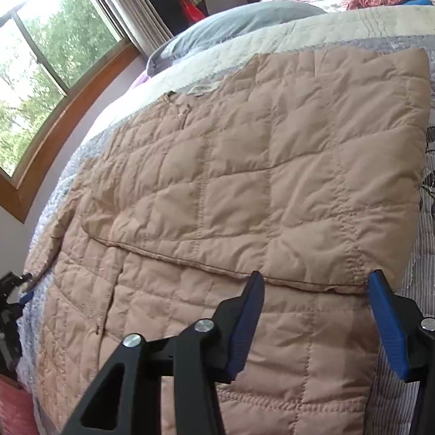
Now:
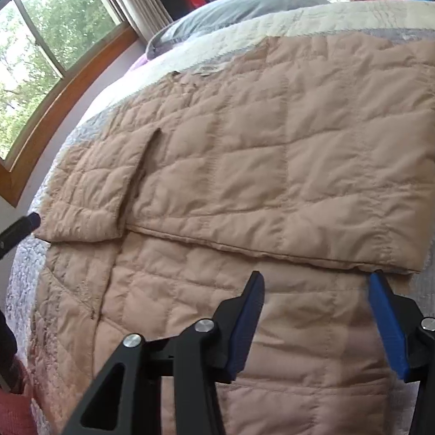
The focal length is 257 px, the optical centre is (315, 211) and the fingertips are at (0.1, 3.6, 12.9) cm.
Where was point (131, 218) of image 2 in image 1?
[129, 239]
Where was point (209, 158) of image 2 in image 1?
[199, 183]
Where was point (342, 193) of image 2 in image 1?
[318, 218]
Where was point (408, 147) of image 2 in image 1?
[381, 167]
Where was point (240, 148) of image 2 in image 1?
[227, 173]
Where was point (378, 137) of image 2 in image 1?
[352, 159]
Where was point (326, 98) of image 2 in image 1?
[307, 120]
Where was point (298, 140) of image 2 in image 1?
[280, 164]
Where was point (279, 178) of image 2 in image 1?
[262, 204]
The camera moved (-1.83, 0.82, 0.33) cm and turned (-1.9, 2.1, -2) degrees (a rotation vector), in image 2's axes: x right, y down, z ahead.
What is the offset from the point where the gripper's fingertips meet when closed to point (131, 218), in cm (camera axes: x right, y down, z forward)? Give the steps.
Same point in image 1: (129, 239)
Lens distortion: too large to triangulate
Estimated depth ~ 18.3 cm
Right of the camera ~ -16.2 cm
Down from the camera ~ 0.6 cm
From the fingertips = (right, down, depth) - fingertips = (-16.2, 0.6, 18.3) - (0.1, 3.6, 12.9) = (-16.3, -3.0, 5.4) cm
Is that point where the fingertips would close? no
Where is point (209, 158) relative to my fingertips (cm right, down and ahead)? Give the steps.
Same point in image 1: (199, 183)
Lens distortion: too large to triangulate
Estimated depth ~ 18.4 cm
Right of the camera ~ -8.2 cm
Down from the camera ~ -4.0 cm
From the fingertips = (right, down, depth) - fingertips = (-8.2, -4.0, 18.4) - (0.1, 3.6, 12.9) = (-8.3, -7.6, 5.5) cm
Is that point where the fingertips would close? no
